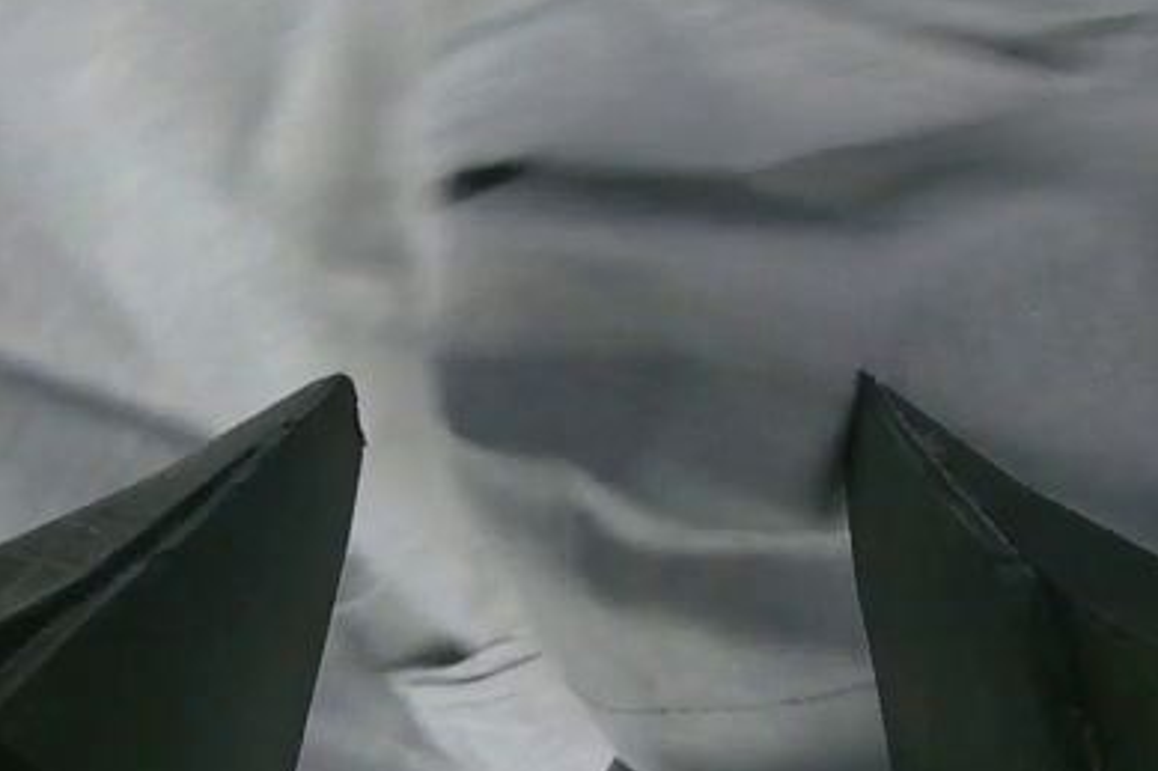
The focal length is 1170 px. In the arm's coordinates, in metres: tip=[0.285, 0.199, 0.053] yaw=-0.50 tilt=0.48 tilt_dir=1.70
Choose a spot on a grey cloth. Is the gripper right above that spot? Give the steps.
Grey cloth: at (596, 7)
Going straight down, the gripper lands at: (630, 349)
Gap right in the picture ≈ -0.008 m
Gap up in the picture ≈ 0.044 m
Picture right, in the arm's axes = (cos(yaw), sin(yaw)) = (cos(-0.50), sin(-0.50)) = (0.878, -0.479)
Picture up, in the arm's axes = (-sin(yaw), cos(yaw)) = (0.479, 0.878)
Move = gap right × picture right + gap up × picture up = -0.008 × (0.878, -0.479) + 0.044 × (0.479, 0.878) = (0.014, 0.042) m
New position = tip + move = (0.285, 0.199) + (0.014, 0.042) = (0.299, 0.241) m
Distance to move = √(0.014² + 0.042²) = 0.044 m
Lined up (within 0.02 m)? 0.044 ≥ 0.02, so no
